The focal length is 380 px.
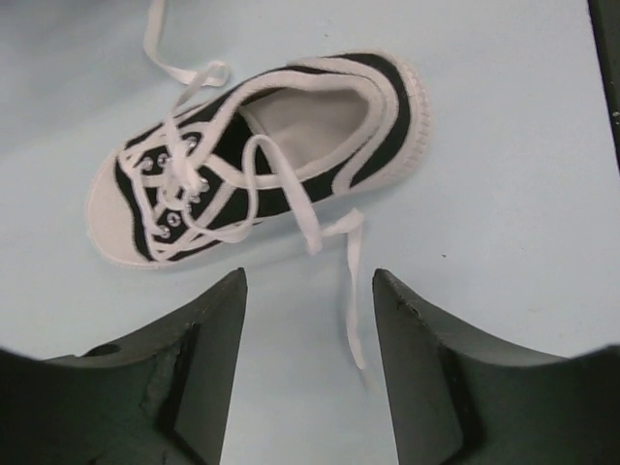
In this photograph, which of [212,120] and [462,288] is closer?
[212,120]

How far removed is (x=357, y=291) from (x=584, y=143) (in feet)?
0.517

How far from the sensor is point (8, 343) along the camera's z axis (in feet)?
1.232

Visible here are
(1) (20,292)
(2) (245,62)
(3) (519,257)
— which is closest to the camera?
(3) (519,257)

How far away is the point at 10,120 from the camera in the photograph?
320 mm

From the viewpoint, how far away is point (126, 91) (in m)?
0.282

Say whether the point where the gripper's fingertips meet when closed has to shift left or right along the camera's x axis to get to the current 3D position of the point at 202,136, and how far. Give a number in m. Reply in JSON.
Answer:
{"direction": "left", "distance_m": 0.053}

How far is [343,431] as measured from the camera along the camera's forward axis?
283 mm

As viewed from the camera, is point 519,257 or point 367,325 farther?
point 367,325

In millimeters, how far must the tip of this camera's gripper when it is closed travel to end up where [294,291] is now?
126

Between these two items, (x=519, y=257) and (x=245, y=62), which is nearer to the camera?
(x=519, y=257)

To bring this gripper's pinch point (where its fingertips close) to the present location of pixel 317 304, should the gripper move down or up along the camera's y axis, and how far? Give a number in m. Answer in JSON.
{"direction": "down", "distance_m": 0.032}

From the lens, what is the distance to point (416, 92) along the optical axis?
0.181m

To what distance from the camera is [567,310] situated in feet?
0.736

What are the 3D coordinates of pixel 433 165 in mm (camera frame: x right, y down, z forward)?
(73, -43, 231)

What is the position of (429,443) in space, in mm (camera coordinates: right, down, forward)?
(26, 46, 83)

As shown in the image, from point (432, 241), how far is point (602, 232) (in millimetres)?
92

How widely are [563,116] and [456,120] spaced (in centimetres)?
5.6

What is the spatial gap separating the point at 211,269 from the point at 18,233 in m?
0.200

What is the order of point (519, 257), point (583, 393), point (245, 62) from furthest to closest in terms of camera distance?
1. point (245, 62)
2. point (519, 257)
3. point (583, 393)

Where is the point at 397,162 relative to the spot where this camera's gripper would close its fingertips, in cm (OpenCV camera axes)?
(4.5, -5.5, 4.4)

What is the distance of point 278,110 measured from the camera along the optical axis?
0.704 ft

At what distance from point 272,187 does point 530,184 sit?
150mm

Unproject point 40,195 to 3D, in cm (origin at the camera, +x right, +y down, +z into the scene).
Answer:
(-23.8, -3.5, 32.6)

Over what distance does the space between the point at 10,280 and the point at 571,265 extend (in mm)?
462

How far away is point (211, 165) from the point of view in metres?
0.184

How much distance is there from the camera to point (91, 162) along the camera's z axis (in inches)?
11.94
